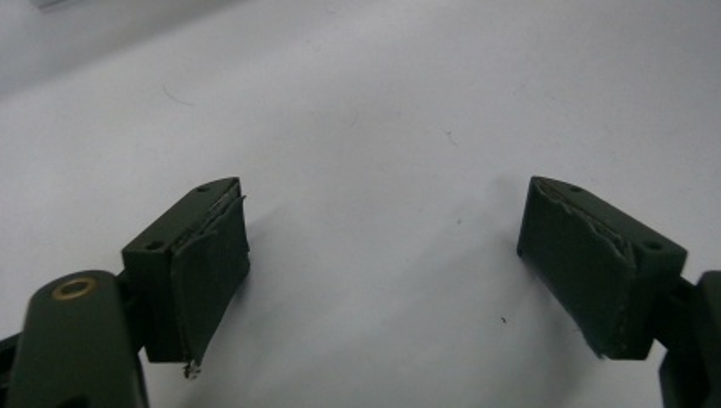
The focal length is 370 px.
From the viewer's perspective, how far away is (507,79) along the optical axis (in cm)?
13.5

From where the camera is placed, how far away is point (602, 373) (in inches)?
3.62

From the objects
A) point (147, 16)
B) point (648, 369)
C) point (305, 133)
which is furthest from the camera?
point (147, 16)

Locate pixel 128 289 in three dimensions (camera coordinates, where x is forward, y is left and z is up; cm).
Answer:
(6.3, 4.0, -1.5)

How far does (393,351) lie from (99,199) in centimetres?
9.9

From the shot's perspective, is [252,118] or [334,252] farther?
[252,118]

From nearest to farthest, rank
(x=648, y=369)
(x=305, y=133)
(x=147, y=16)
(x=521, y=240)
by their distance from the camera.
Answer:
1. (x=648, y=369)
2. (x=521, y=240)
3. (x=305, y=133)
4. (x=147, y=16)

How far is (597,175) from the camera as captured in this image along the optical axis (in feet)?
0.385

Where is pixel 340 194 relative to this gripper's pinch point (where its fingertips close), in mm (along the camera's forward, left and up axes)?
(7, 11, -2)

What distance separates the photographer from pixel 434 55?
0.140 metres

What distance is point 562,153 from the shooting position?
121 mm

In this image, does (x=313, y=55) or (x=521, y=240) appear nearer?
(x=521, y=240)

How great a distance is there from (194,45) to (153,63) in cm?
1.7

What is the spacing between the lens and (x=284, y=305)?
9.9 cm

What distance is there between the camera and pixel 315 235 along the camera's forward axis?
4.26 inches

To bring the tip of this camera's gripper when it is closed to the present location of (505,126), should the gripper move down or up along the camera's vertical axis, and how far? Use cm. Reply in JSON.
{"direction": "up", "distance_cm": 2.2}

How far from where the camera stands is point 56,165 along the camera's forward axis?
119 mm

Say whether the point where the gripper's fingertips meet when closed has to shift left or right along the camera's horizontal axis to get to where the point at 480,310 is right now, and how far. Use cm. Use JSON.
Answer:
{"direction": "right", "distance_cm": 2.7}

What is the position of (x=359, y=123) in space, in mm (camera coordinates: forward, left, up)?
(126, 0, 28)

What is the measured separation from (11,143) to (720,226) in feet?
0.742

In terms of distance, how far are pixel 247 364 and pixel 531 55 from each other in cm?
14.4

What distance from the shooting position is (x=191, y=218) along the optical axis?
0.071 m

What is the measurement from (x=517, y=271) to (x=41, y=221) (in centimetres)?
14.1

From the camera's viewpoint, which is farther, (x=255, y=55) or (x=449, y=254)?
(x=255, y=55)

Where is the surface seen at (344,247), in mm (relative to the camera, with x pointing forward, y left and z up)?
(107, 5, -12)

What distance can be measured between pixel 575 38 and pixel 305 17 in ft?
0.355

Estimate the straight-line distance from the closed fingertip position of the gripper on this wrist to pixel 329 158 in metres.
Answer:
0.022
